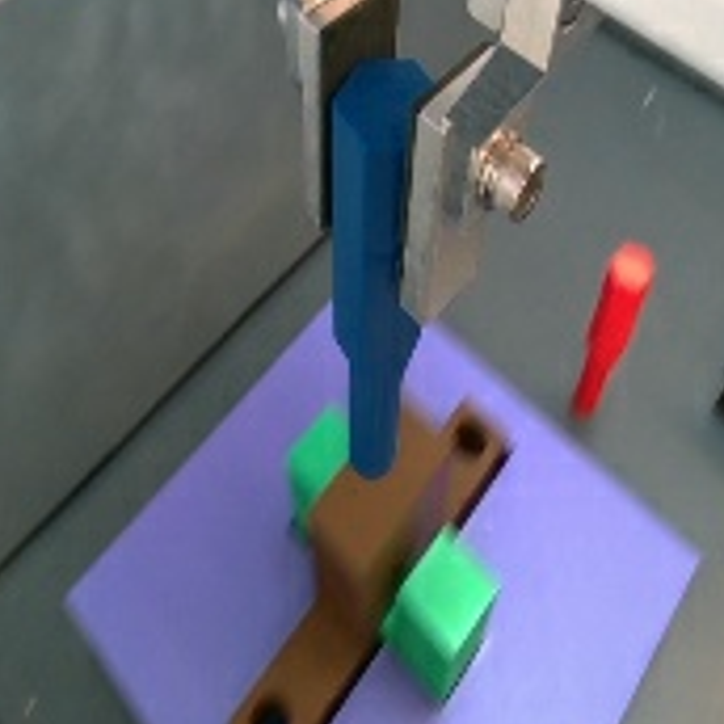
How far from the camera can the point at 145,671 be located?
1.028 ft

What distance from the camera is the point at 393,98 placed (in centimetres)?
13.8

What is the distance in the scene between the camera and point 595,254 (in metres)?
0.504

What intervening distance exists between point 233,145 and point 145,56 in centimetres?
7.2

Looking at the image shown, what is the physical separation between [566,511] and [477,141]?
267 millimetres

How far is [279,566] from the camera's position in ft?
1.106

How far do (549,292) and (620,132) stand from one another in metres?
0.158

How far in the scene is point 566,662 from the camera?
0.315m

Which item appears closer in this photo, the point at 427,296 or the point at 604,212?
the point at 427,296

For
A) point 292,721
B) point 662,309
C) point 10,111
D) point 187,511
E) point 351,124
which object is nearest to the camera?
point 351,124

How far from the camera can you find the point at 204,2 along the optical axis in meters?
0.447

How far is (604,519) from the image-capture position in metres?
0.348

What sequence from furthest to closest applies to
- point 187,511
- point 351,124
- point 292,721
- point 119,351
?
point 119,351 → point 187,511 → point 292,721 → point 351,124

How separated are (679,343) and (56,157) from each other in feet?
1.392

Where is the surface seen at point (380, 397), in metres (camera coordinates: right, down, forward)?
(0.005, 0.007, 0.181)

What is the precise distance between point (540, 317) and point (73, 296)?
317 mm

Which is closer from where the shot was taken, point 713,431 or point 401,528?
point 401,528

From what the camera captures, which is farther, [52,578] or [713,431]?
[713,431]

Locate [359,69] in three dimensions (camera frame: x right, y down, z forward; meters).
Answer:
(0.000, -0.047, 0.142)

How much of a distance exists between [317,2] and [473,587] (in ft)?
0.649

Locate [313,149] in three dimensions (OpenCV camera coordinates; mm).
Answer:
(-11, -35, 145)

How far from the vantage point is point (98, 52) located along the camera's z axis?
16.19 inches

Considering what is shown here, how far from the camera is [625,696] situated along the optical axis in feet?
1.010
